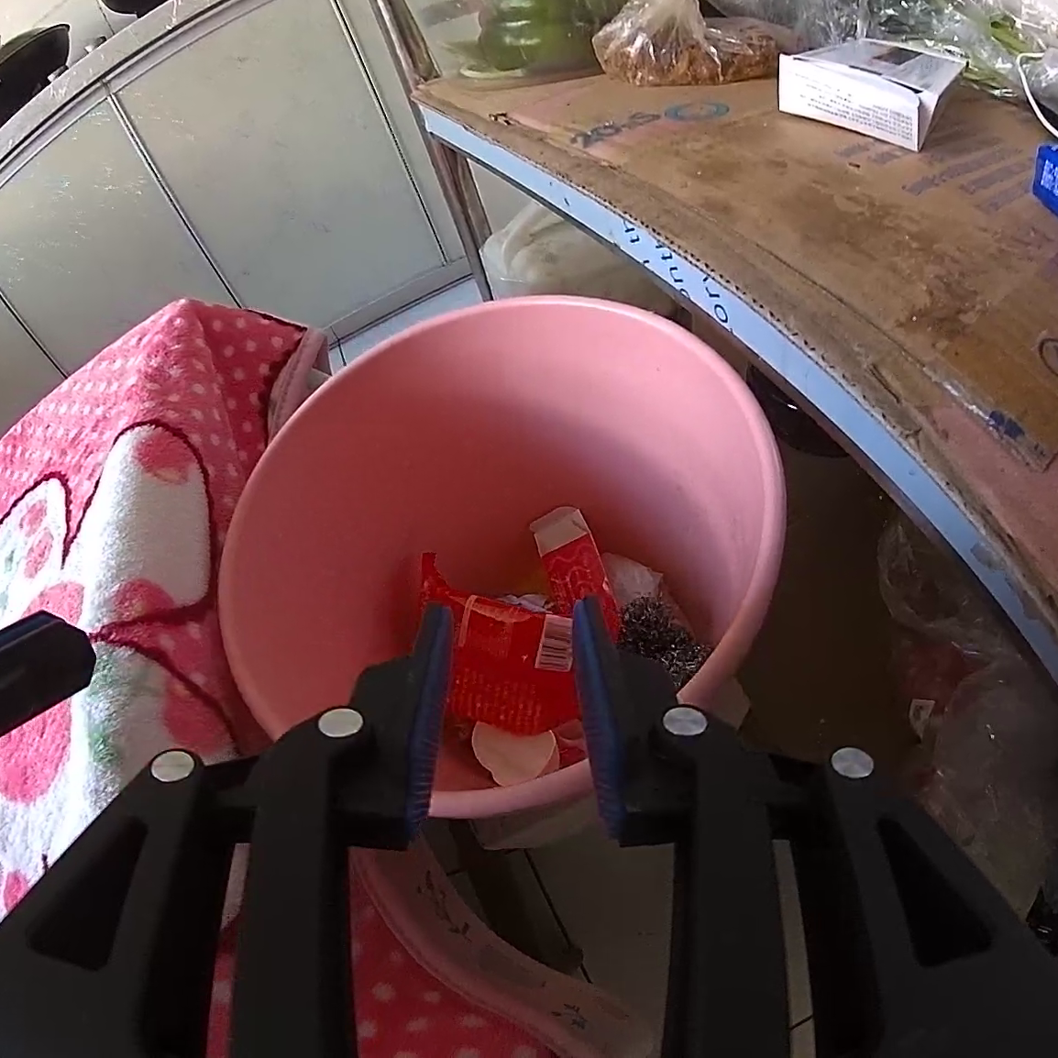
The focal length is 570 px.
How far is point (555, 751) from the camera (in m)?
0.278
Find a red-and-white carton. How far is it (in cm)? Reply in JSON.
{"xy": [577, 553], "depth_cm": 35.0}
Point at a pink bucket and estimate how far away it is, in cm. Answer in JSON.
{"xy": [508, 417], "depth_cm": 31.3}
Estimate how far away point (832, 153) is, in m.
0.165
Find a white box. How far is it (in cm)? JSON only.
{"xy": [865, 85], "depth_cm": 14.8}
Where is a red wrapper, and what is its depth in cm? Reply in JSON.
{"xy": [508, 660], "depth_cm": 29.6}
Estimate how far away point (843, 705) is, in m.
0.374
